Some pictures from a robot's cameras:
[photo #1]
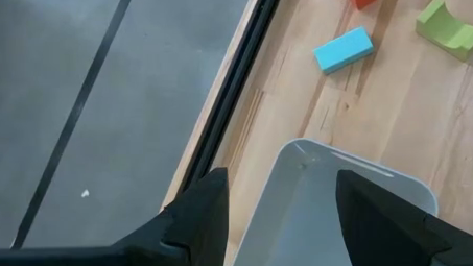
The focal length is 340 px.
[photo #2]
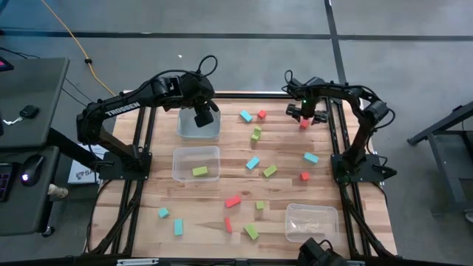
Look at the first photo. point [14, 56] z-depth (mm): 2155
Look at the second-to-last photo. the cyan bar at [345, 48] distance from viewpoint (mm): 368
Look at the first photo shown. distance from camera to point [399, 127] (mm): 342
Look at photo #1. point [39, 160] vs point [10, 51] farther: point [10, 51]
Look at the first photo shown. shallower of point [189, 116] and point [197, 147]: point [197, 147]
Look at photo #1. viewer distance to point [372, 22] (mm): 375
